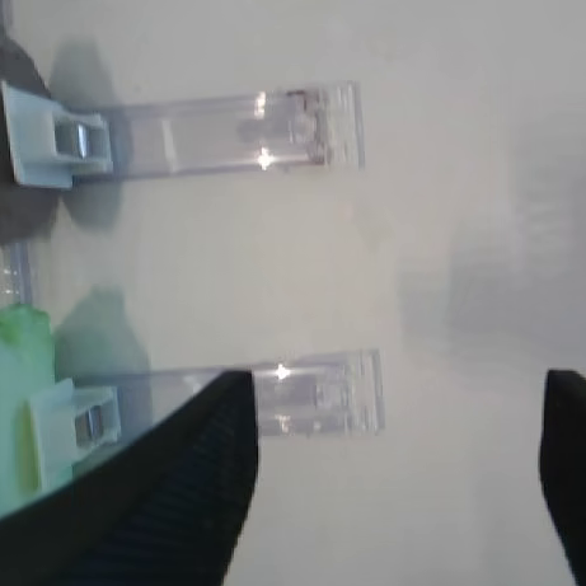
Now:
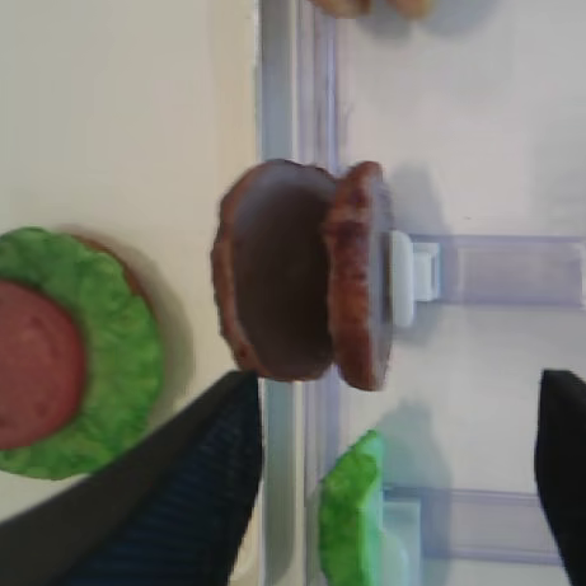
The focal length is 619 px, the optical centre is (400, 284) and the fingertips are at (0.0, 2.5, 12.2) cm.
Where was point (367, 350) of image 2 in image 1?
out of view
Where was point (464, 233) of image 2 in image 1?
[135, 103]
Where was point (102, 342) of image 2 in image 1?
out of view
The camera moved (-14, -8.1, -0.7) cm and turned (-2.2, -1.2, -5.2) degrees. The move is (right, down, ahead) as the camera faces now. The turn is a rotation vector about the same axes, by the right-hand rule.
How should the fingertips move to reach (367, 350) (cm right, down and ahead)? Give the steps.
Same point in image 1: out of view, so can't triangulate
Depth ≈ 21.3 cm
Right of the camera = (x - centre x) * depth / focal length = (367 - 400) * 21.3 / 619 = -1.1 cm
Down from the camera = (y - centre y) * depth / focal length = (350 - 284) * 21.3 / 619 = 2.3 cm
From the fingertips = (right, down, depth) - fingertips = (-1.1, 2.3, 21.3) - (0.0, 2.5, 12.2) = (-1.1, -0.2, 9.1) cm
Between the fingers? no
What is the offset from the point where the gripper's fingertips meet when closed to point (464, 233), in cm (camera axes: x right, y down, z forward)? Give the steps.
Same point in image 1: (135, 103)
Lens distortion: small
Without the rotation = (135, 103) rotated by (2.2, 1.2, 5.2) degrees = (166, 56)
Disparity in x = 166 - 464 = -298 px
Pixels from centre = 166 - 400 = -234 px
Depth = (focal length * move right - pixels from centre * move ahead) / disparity = (619 * (-14) - (-234) * (-0.7)) / (-298) = (-8666 - 163.8) / (-298) = -8829.8 / (-298) = 29.6 cm
Right of the camera = (x - centre x) * depth / focal length = (464 - 400) * 29.6 / 619 = 3.1 cm
Down from the camera = (y - centre y) * depth / focal length = (233 - 284) * 29.6 / 619 = -2.4 cm
From the fingertips = (right, down, depth) - fingertips = (3.1, -2.4, 29.6) - (0.0, 2.5, 12.2) = (3.1, -4.9, 17.4) cm
Between the fingers? no
